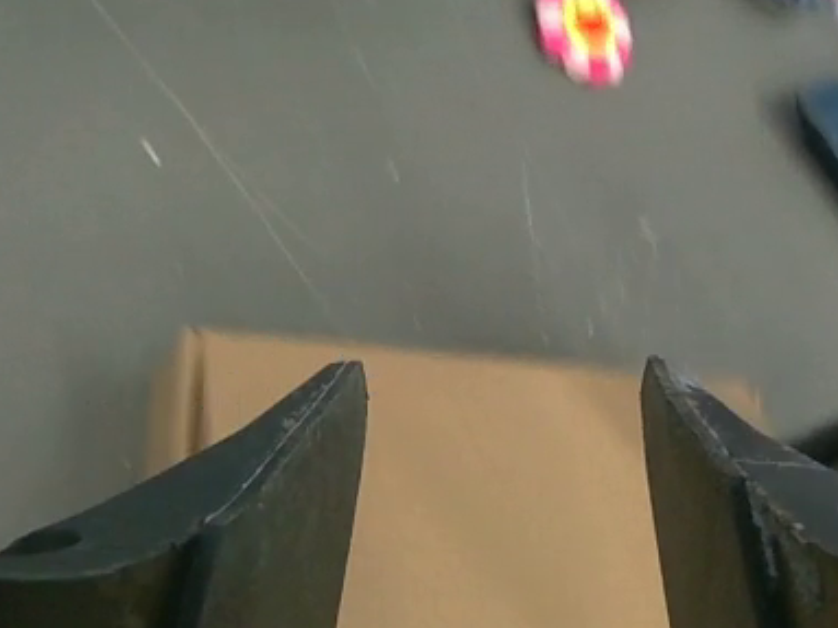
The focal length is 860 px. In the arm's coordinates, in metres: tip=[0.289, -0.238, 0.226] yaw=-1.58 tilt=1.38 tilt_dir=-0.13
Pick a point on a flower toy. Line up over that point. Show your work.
Flower toy: pixel (583, 27)
Going straight down, the gripper lands at: (204, 549)
Gap right in the image ≈ 0.169 m
Gap up in the image ≈ 0.311 m
Image right, in the arm's axes = (cos(yaw), sin(yaw)) = (cos(-1.58), sin(-1.58)) = (-0.009, -1.000)
Image up, in the arm's axes = (-sin(yaw), cos(yaw)) = (1.000, -0.009)
Move = gap right × image right + gap up × image up = 0.169 × (-0.009, -1.000) + 0.311 × (1.000, -0.009) = (0.309, -0.172) m
New position = tip + move = (0.289, -0.238) + (0.309, -0.172) = (0.598, -0.410) m
Length of the move = √(0.309² + (-0.172)²) = 0.354 m
Lined up to begin with (within 0.02 m)? 0.354 ≥ 0.02, so no
